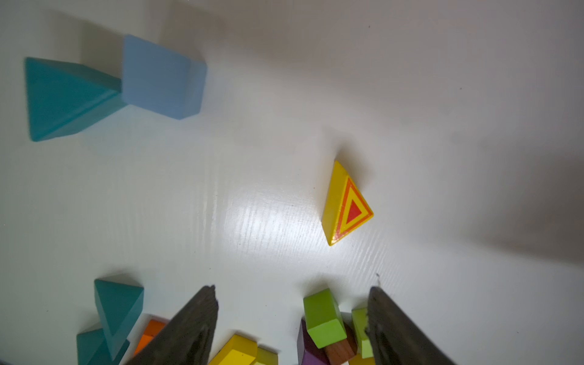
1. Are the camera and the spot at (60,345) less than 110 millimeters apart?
Nope
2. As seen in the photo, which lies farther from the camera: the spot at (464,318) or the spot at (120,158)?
The spot at (464,318)
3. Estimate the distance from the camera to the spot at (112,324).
Around 162 millimeters
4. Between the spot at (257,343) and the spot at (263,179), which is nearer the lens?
The spot at (263,179)
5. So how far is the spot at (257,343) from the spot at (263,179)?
Around 186 millimeters
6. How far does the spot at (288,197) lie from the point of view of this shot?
Around 163 millimeters
